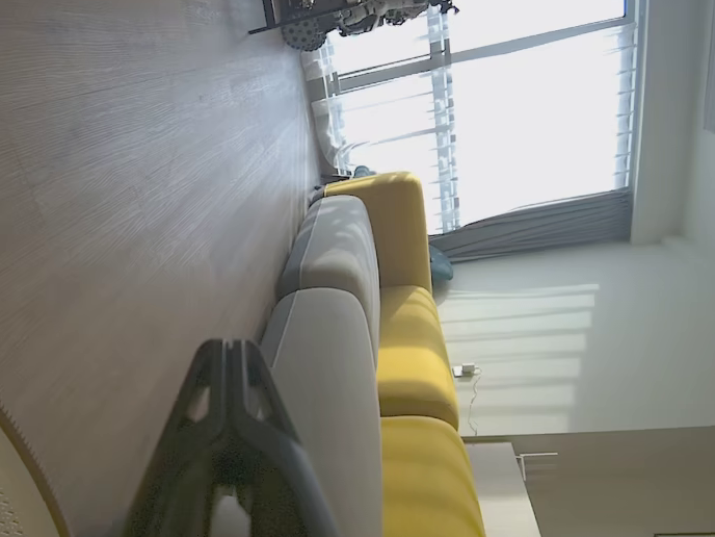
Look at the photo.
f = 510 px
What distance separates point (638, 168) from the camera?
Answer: 4.18 meters.
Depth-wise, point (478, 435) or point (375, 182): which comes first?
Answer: Point (478, 435).
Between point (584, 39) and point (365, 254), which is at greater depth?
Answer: Point (584, 39).
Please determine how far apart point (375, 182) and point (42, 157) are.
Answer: 2.55 meters.
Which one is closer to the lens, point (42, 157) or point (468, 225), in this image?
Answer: Point (42, 157).
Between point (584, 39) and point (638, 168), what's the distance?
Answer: 1.01 meters.
